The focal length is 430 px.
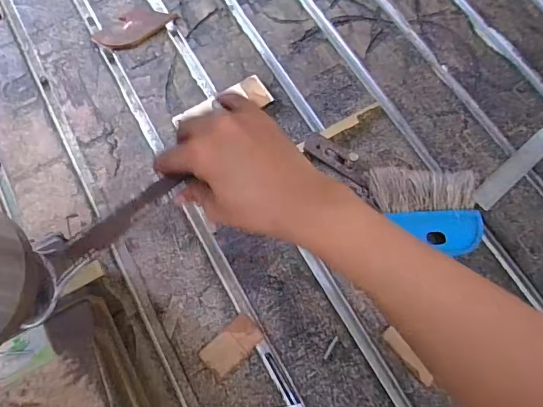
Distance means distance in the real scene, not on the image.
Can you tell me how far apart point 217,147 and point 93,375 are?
243 mm

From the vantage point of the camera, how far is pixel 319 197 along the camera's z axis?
300mm

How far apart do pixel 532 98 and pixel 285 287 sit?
43.0 centimetres

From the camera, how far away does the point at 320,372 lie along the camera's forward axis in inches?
19.57

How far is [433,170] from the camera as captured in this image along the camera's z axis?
22.21 inches

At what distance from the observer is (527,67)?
629 mm

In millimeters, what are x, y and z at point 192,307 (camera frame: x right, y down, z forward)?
(-93, 119, 506)

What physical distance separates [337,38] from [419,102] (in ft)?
0.489

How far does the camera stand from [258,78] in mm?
582

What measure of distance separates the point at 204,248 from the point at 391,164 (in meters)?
0.262

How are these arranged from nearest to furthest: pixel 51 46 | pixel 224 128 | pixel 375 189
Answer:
pixel 224 128
pixel 375 189
pixel 51 46

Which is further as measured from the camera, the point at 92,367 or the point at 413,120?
the point at 413,120

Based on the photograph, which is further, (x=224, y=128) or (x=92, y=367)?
(x=92, y=367)

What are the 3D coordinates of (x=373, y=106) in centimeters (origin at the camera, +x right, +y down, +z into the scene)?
(13.6, -13.2, 58.6)

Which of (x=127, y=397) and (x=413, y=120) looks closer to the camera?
(x=127, y=397)

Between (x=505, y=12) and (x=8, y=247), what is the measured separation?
0.716 metres

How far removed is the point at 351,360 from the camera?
0.503 m

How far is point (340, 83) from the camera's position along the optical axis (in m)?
0.603

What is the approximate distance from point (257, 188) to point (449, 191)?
0.342m

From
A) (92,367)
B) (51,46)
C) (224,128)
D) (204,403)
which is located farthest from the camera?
(51,46)

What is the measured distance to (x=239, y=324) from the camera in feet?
1.644

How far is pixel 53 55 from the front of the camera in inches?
23.04

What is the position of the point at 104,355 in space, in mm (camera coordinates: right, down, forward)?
(-153, 137, 394)
